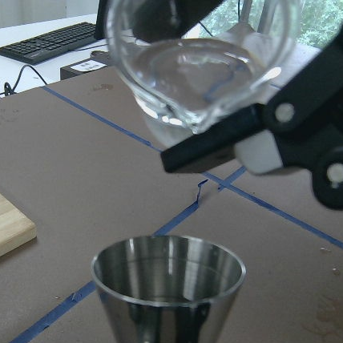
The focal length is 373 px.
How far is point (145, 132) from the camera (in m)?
0.589
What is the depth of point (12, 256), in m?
0.367
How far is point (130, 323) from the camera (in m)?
0.116
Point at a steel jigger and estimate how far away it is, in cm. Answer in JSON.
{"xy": [167, 309], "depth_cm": 10.8}
